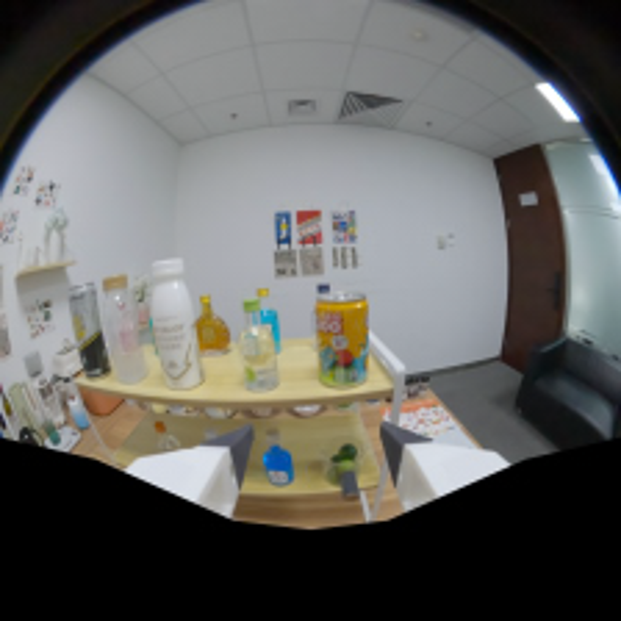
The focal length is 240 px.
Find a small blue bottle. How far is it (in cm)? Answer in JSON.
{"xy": [275, 461], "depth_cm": 27.4}
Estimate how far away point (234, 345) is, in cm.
40.9
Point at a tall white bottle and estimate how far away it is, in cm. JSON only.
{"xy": [173, 317], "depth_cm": 23.0}
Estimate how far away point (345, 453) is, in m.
0.289
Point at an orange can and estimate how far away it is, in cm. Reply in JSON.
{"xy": [342, 317], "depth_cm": 22.8}
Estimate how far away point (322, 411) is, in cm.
71.9
